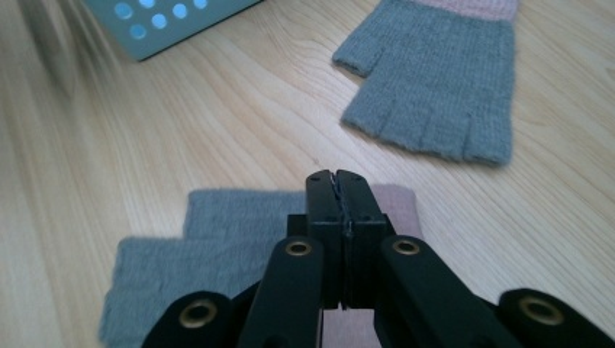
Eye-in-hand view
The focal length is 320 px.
<question>Determine whether the surface at (277, 184) or the surface at (155, 103) is closer to the camera.</question>
<answer>the surface at (277, 184)</answer>
<question>Say whether the surface at (563, 277) is located less than 0.3 m from the camera that shot this. Answer yes or no.</question>
<answer>yes</answer>
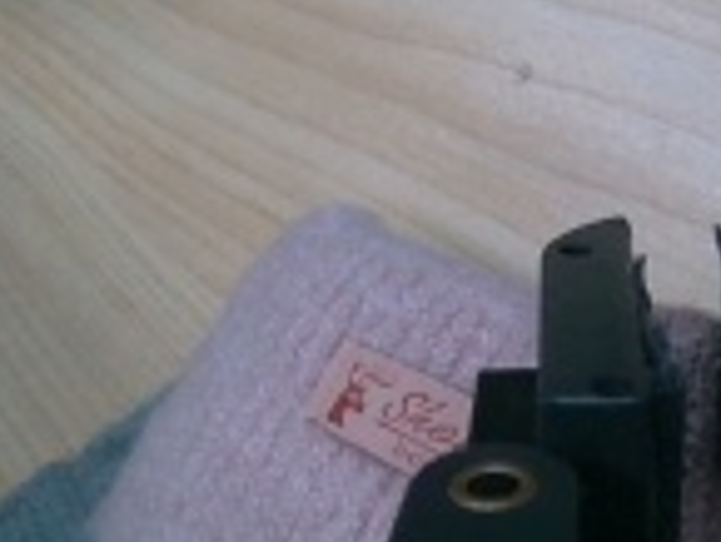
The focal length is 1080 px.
<question>Determine whether the surface at (300, 52) or the surface at (544, 529) is closer to the camera.</question>
<answer>the surface at (544, 529)</answer>
<question>Say whether the surface at (335, 445) is located less than 0.05 m from the camera that shot this. Answer yes or no.</question>
<answer>no</answer>
